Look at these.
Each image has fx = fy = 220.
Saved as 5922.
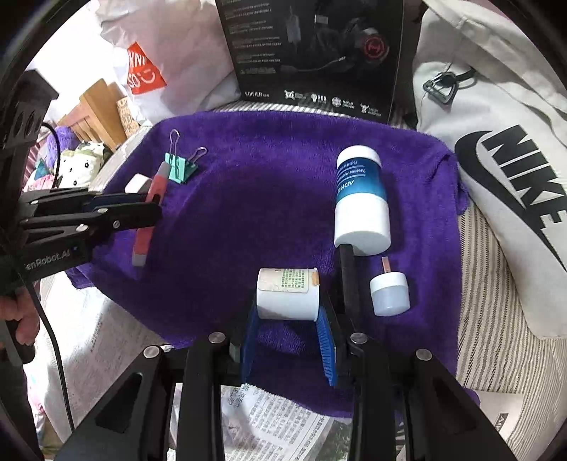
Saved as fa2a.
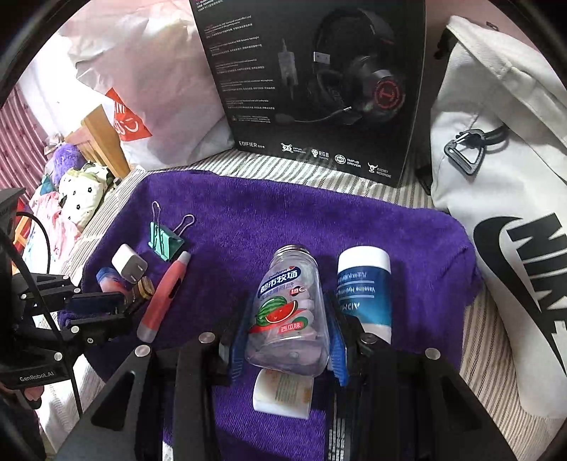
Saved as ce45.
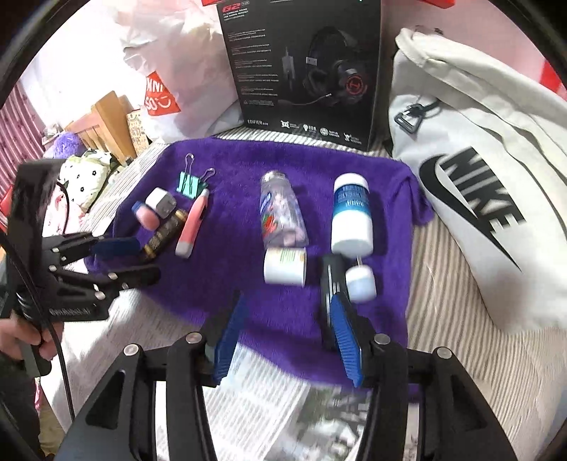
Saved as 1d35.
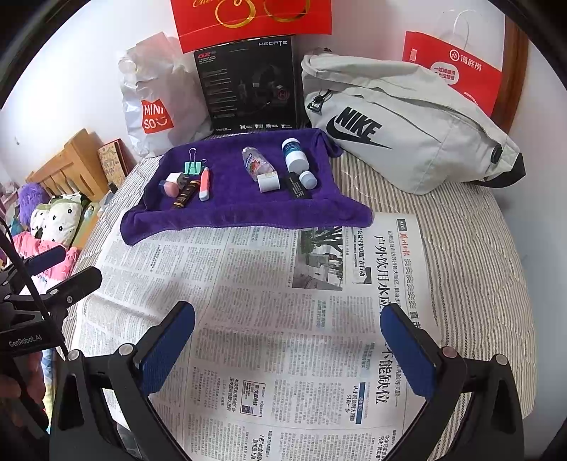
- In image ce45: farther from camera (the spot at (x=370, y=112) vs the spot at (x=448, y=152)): the spot at (x=370, y=112)
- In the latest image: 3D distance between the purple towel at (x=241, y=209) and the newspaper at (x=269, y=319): 14.8 centimeters
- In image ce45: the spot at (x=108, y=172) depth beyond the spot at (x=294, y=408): 64.8 centimeters
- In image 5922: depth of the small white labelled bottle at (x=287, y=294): 10.3 centimeters
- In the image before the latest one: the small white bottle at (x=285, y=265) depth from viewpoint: 16.6 centimeters
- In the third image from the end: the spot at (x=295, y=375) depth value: 10.4 centimeters
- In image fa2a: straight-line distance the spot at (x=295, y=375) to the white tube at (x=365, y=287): 6.3 centimeters
